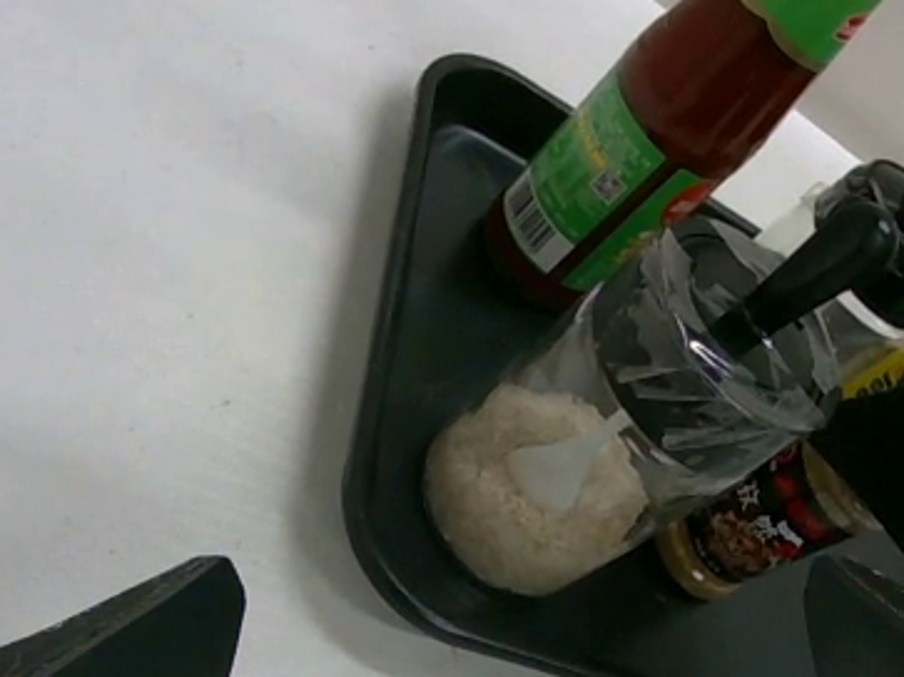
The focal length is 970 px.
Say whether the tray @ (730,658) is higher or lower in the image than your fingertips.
lower
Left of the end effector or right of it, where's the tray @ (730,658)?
right
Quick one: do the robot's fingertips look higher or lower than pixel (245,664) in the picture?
higher
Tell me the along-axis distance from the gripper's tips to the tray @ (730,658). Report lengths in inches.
3.3 inches
